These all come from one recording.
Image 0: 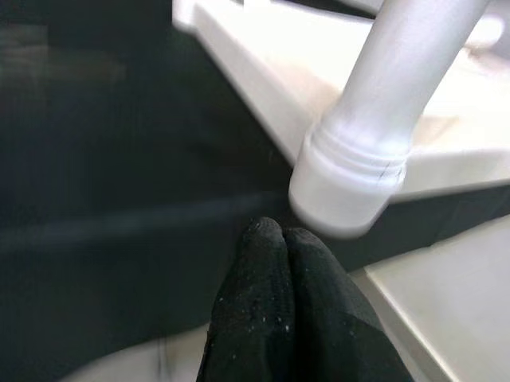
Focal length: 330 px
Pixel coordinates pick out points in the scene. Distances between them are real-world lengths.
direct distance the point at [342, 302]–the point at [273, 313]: 0.014 m
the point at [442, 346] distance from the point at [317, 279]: 0.975 m
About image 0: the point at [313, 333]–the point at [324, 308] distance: 0.005 m
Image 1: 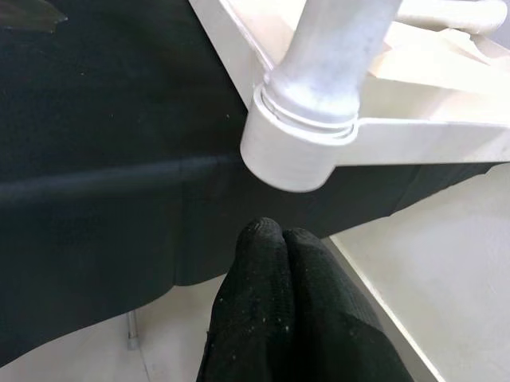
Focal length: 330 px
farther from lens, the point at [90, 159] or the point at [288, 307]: the point at [90, 159]
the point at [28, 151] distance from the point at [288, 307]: 0.157 m
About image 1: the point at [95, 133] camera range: 0.178 m
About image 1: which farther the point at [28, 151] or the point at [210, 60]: the point at [210, 60]
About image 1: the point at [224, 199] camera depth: 0.209 m
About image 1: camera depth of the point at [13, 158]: 0.153 m
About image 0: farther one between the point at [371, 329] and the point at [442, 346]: the point at [442, 346]
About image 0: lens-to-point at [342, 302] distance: 0.063 m
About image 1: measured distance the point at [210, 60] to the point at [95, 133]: 0.121 m
